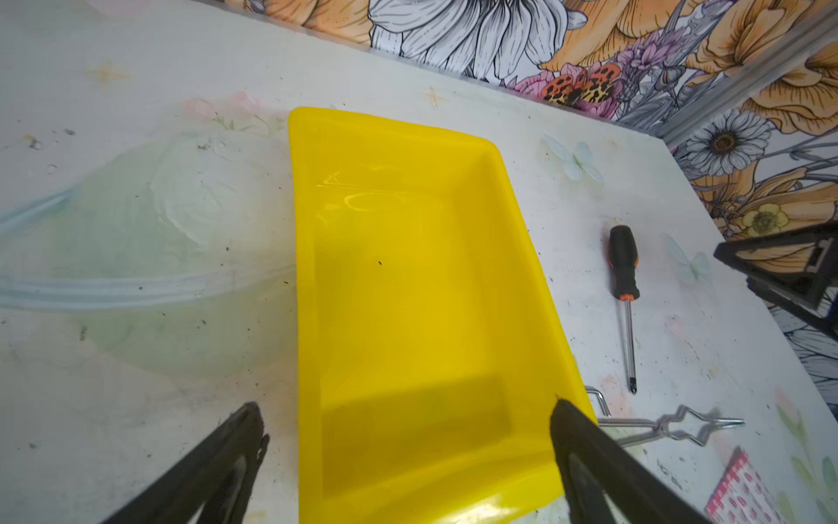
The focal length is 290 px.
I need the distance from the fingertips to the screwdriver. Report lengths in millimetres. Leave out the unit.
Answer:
388
